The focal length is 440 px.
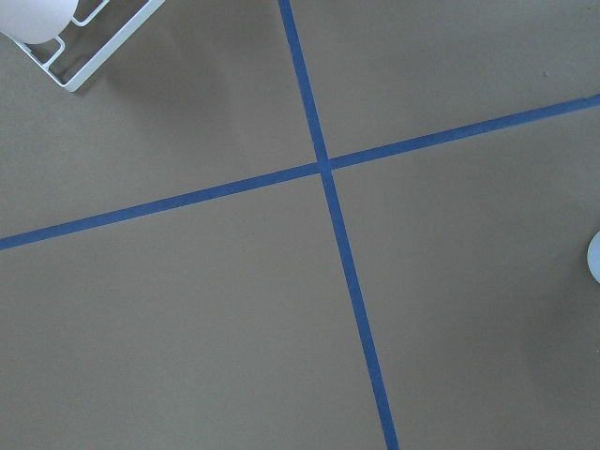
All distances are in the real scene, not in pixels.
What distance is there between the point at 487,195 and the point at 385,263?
0.345 feet

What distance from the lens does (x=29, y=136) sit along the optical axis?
39.3 centimetres

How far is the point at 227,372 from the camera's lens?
0.378 m

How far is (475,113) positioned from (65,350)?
41.5cm

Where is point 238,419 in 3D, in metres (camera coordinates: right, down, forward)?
(-0.053, 0.166, 0.376)

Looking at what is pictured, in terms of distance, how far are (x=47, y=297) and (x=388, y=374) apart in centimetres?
30.7

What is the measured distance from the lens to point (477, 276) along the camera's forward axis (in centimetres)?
37.4

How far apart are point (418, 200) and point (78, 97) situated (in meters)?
0.317

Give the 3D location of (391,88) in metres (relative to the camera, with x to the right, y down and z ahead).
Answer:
(0.080, -0.122, 0.383)

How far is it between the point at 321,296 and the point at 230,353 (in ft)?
0.306

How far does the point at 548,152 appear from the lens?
0.376 meters

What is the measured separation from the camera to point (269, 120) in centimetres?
38.6

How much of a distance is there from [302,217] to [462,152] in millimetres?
150

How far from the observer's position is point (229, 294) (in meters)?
0.381

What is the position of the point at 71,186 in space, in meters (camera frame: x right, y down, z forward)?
(-0.204, -0.037, 0.390)

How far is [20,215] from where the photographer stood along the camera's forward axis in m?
0.390

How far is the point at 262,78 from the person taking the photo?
387 mm

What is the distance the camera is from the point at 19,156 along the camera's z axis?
0.392 meters
